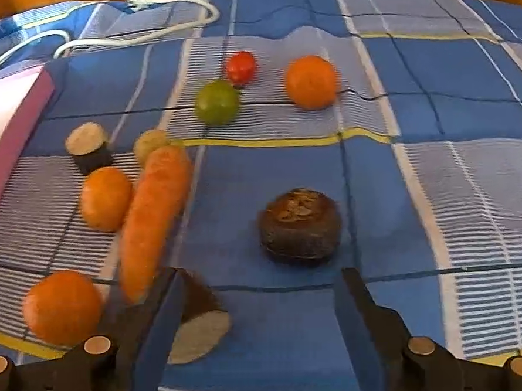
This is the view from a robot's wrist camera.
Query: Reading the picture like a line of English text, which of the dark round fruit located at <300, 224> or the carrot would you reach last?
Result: the dark round fruit
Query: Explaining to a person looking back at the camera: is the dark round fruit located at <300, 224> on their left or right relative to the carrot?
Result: left
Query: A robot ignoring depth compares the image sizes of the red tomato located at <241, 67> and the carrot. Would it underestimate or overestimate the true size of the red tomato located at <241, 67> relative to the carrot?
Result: underestimate
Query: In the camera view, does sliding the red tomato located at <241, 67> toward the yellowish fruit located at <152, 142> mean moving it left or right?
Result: left
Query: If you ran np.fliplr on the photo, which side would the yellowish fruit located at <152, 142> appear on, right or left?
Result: right
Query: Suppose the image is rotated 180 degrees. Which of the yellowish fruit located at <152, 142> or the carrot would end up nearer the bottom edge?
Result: the yellowish fruit
